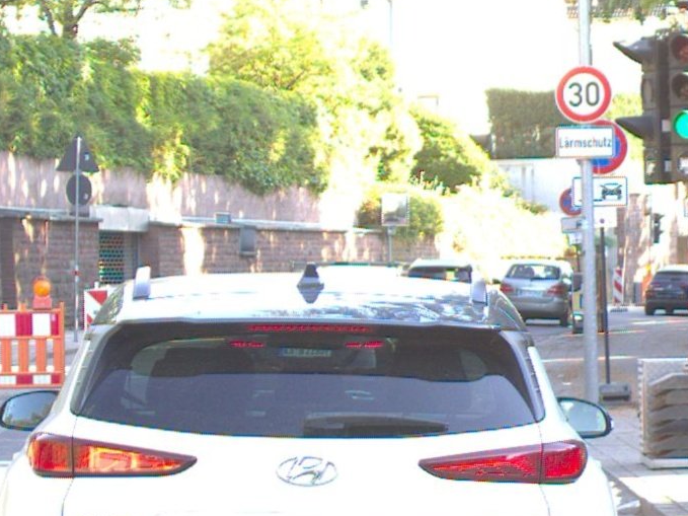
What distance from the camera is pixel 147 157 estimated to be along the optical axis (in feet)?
259

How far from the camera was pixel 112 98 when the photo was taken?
76.6 metres

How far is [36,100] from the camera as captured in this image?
69.2 m

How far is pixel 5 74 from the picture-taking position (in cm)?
6786

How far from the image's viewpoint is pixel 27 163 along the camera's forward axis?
68.6 m
